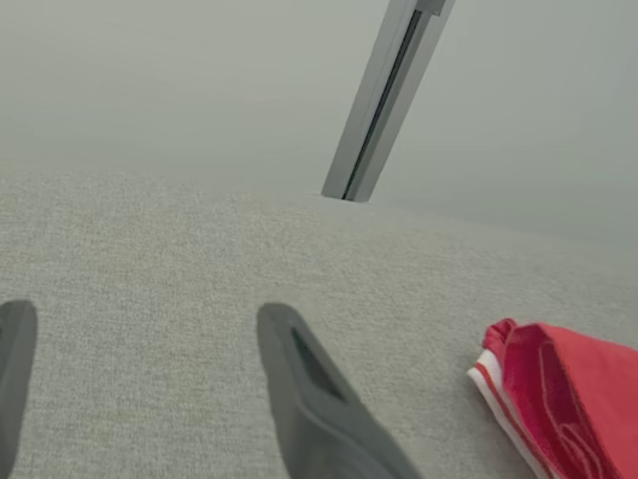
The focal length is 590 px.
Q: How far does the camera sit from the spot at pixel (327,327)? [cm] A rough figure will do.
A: The depth is 29 cm.
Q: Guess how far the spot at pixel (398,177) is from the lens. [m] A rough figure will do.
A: 0.80 m.
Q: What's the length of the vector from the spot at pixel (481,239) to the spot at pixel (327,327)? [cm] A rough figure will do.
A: 20 cm
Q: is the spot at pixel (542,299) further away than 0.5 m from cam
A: Nope
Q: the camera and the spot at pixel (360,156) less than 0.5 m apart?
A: Nope
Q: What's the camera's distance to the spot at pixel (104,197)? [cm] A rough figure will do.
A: The spot at pixel (104,197) sits about 35 cm away.
